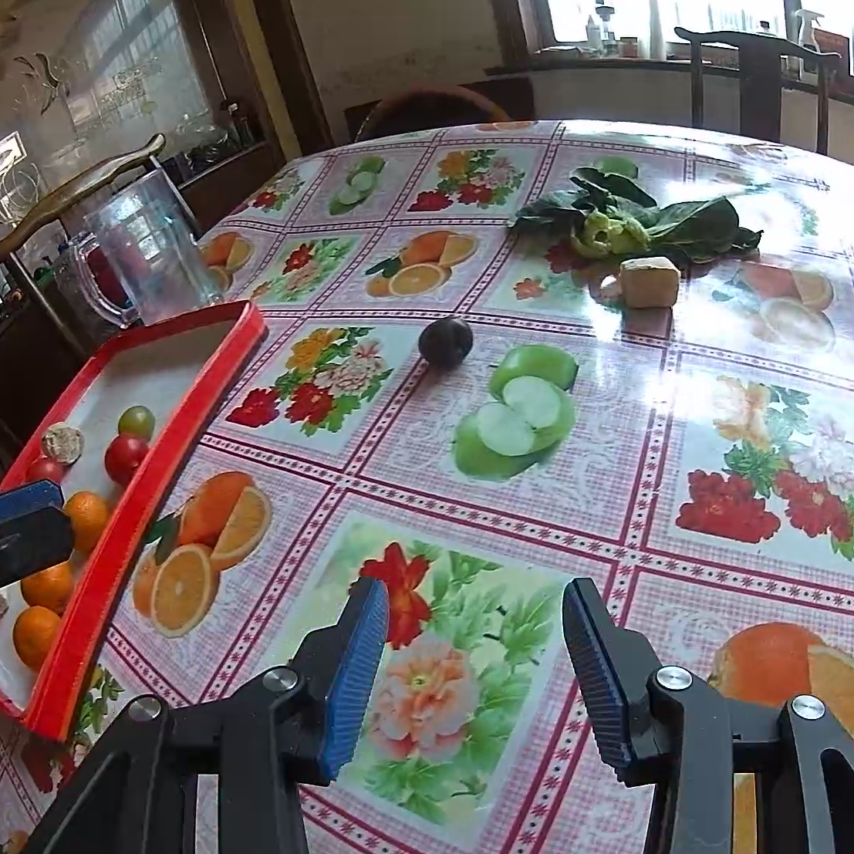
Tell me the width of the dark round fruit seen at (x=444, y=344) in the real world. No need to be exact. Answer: ~1 inch
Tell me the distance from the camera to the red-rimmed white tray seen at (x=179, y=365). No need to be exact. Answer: ~12 inches
